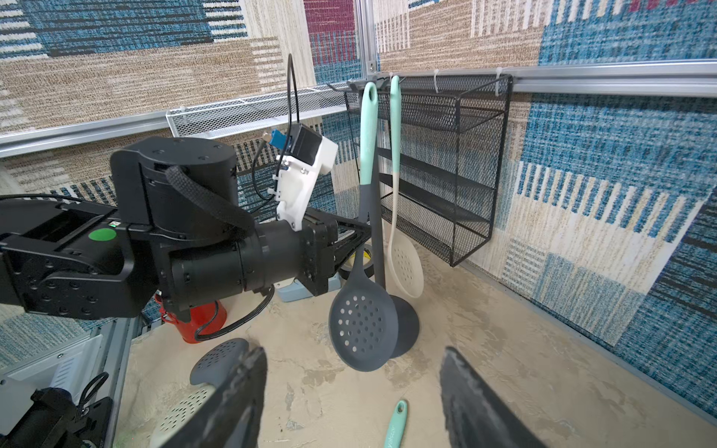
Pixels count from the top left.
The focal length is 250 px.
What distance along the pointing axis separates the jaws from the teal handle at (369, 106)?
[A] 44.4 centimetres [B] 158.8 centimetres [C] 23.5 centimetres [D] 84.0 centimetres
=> [C] 23.5 centimetres
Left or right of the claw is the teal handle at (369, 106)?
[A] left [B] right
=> [B] right
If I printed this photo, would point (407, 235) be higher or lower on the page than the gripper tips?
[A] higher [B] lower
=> [A] higher
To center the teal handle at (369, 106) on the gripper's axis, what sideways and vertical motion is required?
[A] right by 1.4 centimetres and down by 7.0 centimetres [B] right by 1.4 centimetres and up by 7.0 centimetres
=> [B] right by 1.4 centimetres and up by 7.0 centimetres
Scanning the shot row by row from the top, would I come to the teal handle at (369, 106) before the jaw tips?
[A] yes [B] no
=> [A] yes
